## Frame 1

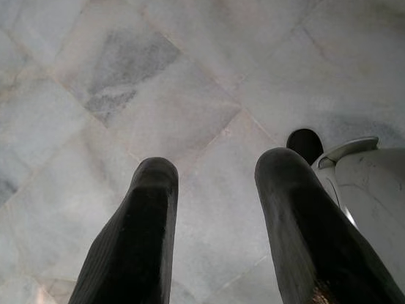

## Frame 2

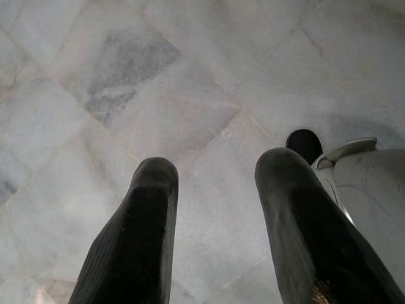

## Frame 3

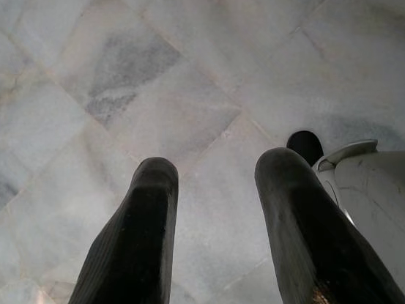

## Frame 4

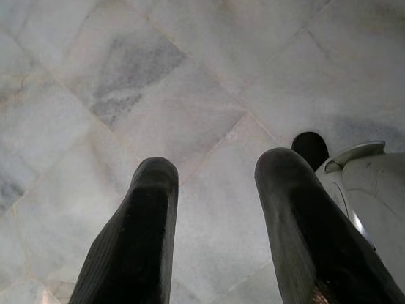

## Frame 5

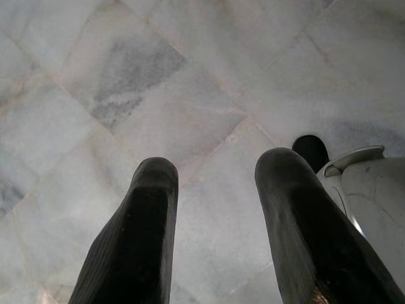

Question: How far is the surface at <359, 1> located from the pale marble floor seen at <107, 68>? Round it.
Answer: About 21 inches, straight-line.

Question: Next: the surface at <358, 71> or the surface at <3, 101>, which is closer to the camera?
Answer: That's the surface at <358, 71>.

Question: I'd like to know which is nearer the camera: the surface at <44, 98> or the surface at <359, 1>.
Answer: The surface at <359, 1>, it seems.

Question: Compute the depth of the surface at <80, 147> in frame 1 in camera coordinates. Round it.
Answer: 27 inches, roughly.

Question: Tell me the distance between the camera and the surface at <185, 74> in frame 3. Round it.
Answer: Somewhere near 25 inches.

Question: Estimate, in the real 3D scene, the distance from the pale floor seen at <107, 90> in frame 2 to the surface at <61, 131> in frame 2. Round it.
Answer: 6 inches

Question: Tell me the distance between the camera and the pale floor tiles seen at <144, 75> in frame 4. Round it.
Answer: It's roughly 26 inches from the lens.

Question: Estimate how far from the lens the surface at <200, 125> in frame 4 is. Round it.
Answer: Roughly 25 inches.

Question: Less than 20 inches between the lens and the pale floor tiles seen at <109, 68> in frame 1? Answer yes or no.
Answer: no

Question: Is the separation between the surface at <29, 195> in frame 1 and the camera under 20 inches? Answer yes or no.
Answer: no

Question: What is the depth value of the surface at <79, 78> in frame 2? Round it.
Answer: It's 27 inches away.

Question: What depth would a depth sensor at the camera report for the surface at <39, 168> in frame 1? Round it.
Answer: Its depth is about 29 inches.

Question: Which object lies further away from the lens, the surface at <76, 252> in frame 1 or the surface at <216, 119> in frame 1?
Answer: Probably the surface at <76, 252> in frame 1.

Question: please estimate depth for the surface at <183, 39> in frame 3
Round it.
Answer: Maybe 25 inches.

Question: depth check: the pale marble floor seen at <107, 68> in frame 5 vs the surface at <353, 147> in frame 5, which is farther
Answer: The pale marble floor seen at <107, 68> in frame 5, I'd say.

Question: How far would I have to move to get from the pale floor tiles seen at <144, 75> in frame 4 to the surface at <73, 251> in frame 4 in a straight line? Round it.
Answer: approx 18 inches

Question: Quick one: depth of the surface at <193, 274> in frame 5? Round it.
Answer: Close to 26 inches.

